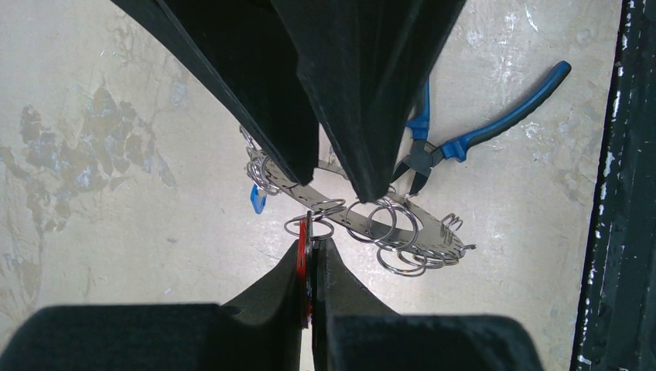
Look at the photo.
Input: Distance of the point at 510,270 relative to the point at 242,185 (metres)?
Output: 0.247
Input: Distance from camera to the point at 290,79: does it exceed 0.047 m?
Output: Yes.
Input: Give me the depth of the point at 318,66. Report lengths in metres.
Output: 0.068
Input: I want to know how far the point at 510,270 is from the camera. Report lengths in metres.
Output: 0.282
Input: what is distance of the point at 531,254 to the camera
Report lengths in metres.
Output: 0.278
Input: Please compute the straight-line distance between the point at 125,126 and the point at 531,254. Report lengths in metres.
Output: 0.383
